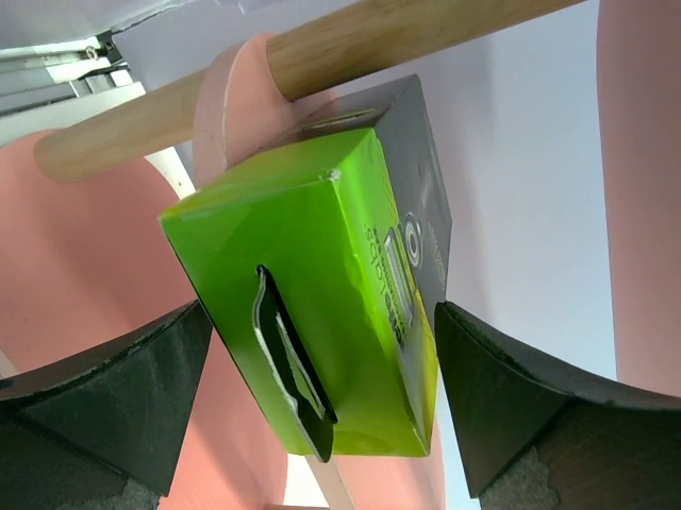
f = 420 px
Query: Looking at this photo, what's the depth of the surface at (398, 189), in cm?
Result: 14
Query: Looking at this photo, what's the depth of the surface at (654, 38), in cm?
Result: 16
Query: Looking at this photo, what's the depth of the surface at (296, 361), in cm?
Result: 11
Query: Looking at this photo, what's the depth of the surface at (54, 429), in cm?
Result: 7
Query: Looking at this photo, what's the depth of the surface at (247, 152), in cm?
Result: 16
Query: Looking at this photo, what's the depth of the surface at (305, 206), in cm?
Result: 9
